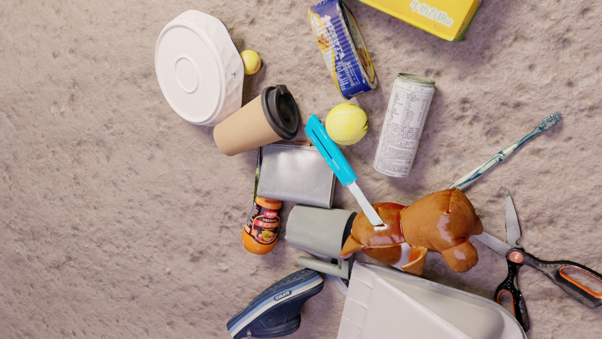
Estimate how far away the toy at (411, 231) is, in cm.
63.7
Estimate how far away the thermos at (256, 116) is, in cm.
72.3
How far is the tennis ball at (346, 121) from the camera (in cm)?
67.0
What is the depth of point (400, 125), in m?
0.61
